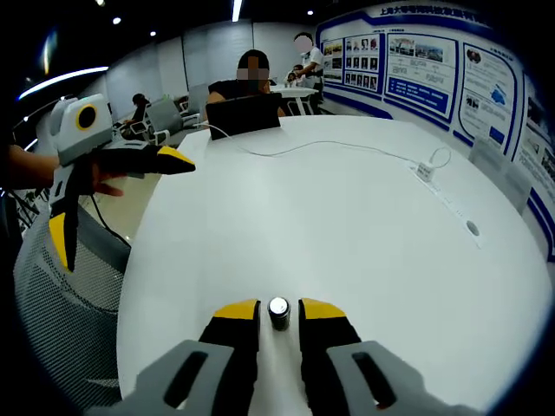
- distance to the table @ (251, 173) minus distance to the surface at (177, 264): 14 cm
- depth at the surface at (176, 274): 19 cm
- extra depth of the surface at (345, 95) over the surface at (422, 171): 255 cm
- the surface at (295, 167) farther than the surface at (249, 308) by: 25 cm
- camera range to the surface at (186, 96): 315 cm
